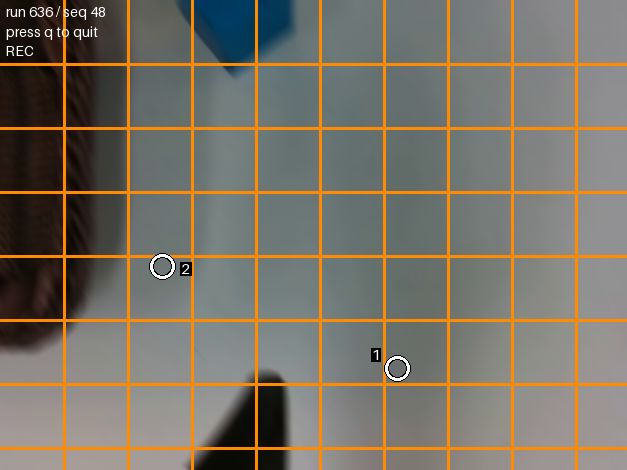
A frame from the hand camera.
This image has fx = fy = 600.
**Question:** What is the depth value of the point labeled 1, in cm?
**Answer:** 34.0

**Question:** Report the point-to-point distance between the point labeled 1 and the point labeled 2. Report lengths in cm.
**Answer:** 14.8

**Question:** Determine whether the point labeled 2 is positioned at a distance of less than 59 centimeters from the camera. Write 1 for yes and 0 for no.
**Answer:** 1

